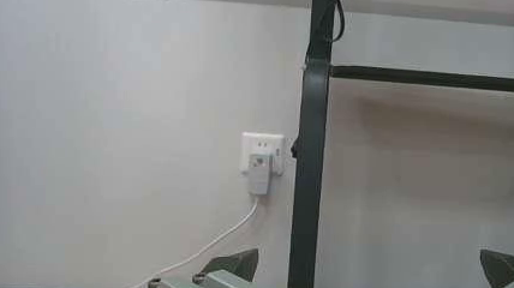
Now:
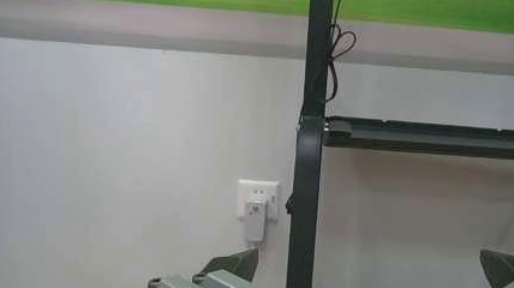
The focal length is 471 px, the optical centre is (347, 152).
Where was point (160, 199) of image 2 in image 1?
[162, 152]
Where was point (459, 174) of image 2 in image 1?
[467, 129]
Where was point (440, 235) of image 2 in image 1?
[447, 192]
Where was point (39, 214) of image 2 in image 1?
[38, 167]
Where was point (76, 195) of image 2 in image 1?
[76, 147]
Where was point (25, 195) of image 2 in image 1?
[25, 147]
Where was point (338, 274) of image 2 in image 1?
[343, 231]
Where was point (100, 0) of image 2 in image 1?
out of view
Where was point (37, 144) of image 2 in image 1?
[37, 94]
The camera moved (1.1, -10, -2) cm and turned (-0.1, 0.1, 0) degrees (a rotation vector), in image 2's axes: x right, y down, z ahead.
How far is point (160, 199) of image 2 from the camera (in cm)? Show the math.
Match in image 1: (162, 152)
Lens distortion: small
Corrected for the turn = (162, 152) rotated by (0.1, -0.1, 0) degrees = (161, 151)
Parallax in y = 151 - 199 = -48 px
Pixels from centre = 151 - 152 = -1 px
Depth = (focal length × move down - pixels from centre × move ahead) / parallax = (471 × (-10) - (-1) × (-2)) / (-48) = (-4710 - 2) / (-48) = -4712 / (-48) = 98.2 cm
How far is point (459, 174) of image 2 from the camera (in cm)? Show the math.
Match in image 1: (467, 129)
Lens distortion: small
Corrected for the turn = (467, 129) rotated by (0.1, -0.1, 0) degrees = (466, 128)
Parallax in y = 128 - 174 = -46 px
Pixels from centre = 128 - 152 = -24 px
Depth = (focal length × move down - pixels from centre × move ahead) / parallax = (471 × (-10) - (-24) × (-2)) / (-46) = (-4710 - 48) / (-46) = -4758 / (-46) = 103.4 cm
